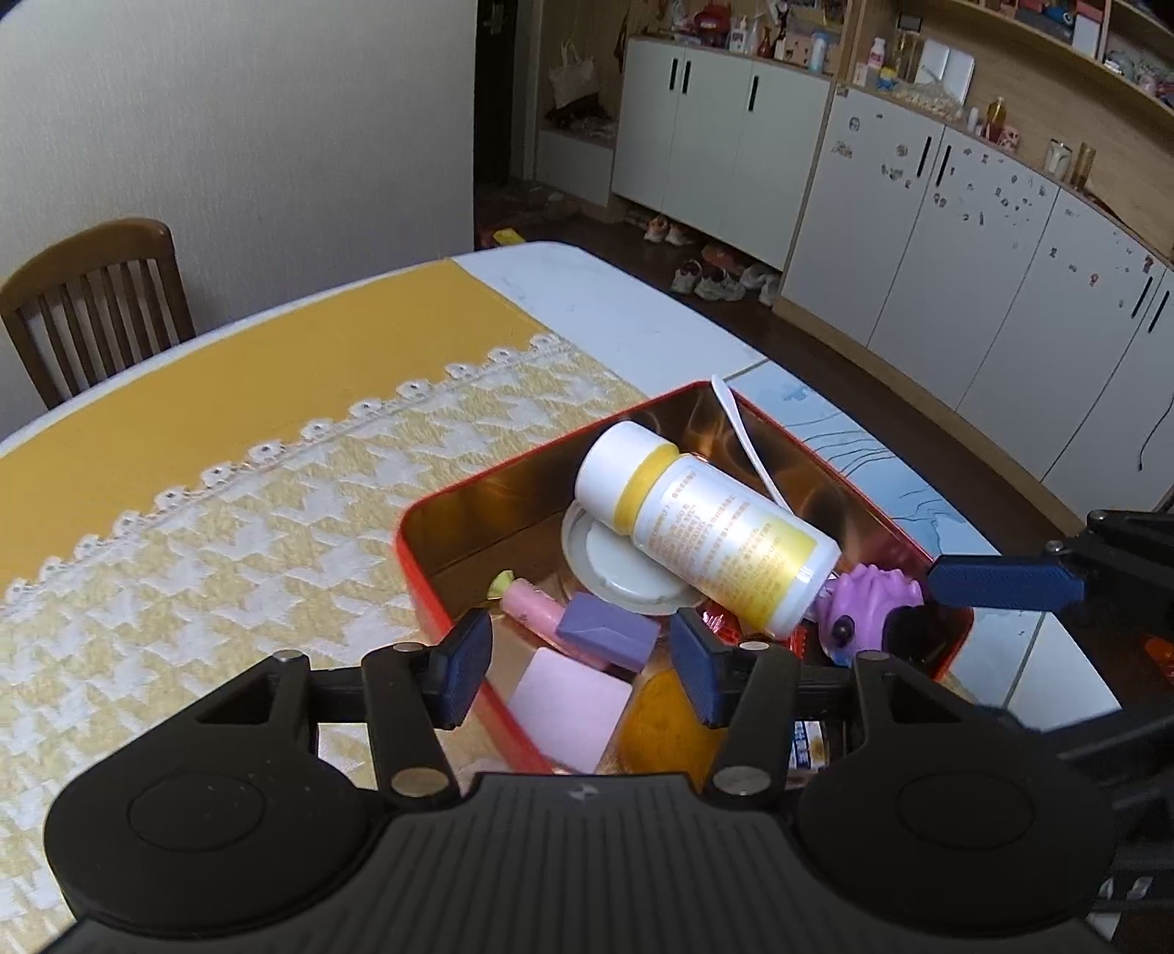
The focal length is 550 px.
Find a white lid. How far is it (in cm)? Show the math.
Pixel: (625, 445)
Endpoints: (587, 512), (645, 428)
Size in the image = sqrt((645 - 587)^2 + (512 - 428)^2) = 102 px
Real size: about 4.2 cm
Depth = focal length * real size / size in the image = 550 * 4.2 / 102 = 22.6 cm
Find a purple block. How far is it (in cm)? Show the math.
Pixel: (596, 627)
Endpoints: (564, 613), (651, 650)
Size in the image = sqrt((651 - 564)^2 + (650 - 613)^2) = 95 px
Real size: about 3.6 cm
Depth = focal length * real size / size in the image = 550 * 3.6 / 95 = 20.8 cm
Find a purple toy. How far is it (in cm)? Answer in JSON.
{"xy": [853, 607], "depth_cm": 20.6}
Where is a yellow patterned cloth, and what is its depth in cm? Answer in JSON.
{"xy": [266, 558], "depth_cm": 25.1}
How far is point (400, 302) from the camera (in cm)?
42.3
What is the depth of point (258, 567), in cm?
24.7
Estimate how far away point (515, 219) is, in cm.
237.2
